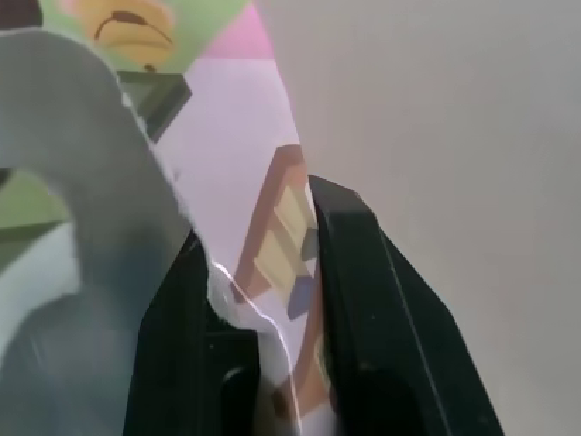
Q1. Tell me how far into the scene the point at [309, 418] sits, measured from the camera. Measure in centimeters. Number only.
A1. 6.4

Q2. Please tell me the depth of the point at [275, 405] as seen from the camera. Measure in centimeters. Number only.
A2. 6.4

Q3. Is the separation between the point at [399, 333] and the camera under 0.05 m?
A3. No.

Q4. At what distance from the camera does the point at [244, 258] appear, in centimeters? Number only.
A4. 6.6

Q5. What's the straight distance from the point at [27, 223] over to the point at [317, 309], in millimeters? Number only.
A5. 60

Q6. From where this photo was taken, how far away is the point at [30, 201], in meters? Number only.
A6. 0.098

